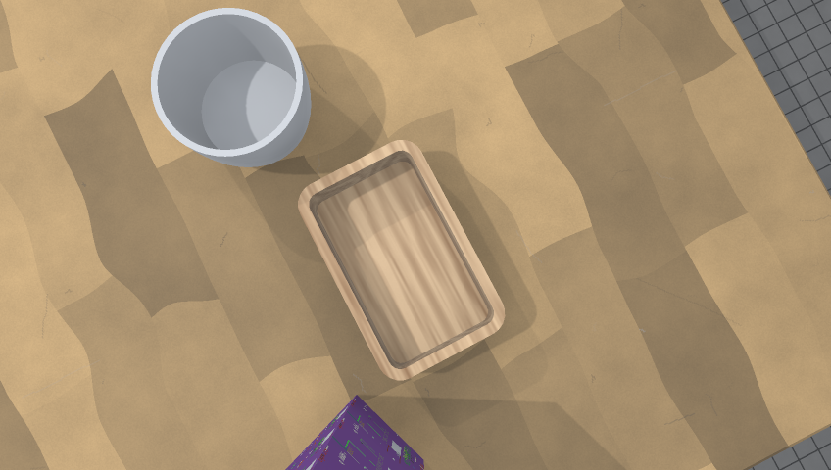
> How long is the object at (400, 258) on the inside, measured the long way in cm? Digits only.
9
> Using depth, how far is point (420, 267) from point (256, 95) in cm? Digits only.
12
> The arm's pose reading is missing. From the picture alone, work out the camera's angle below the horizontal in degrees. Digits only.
85
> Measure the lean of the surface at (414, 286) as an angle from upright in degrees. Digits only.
90
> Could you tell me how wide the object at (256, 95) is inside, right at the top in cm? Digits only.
6
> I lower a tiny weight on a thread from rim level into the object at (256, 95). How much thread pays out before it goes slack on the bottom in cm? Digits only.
5
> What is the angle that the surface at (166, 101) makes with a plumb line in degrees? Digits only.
1
